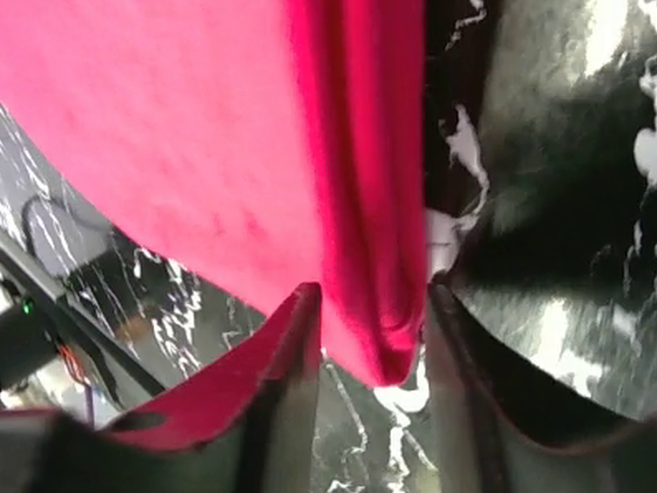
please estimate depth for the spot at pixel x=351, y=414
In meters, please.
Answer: 0.239
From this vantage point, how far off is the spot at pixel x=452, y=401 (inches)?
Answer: 3.6
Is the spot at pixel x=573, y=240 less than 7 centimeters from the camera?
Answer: No
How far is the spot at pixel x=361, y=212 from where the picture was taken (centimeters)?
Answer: 12.3
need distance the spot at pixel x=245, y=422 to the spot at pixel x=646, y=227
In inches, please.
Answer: 2.9
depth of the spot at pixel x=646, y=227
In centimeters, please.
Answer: 10.5
